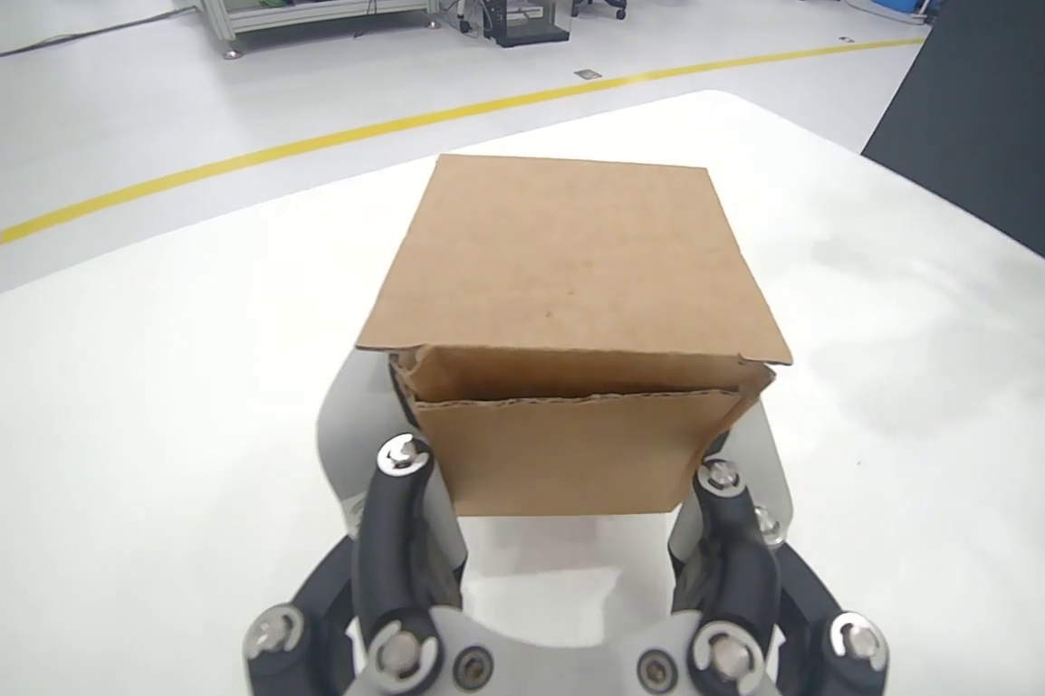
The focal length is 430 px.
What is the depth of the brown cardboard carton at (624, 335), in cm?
8.5
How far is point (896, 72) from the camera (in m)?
3.10
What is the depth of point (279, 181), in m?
1.43
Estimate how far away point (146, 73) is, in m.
1.92
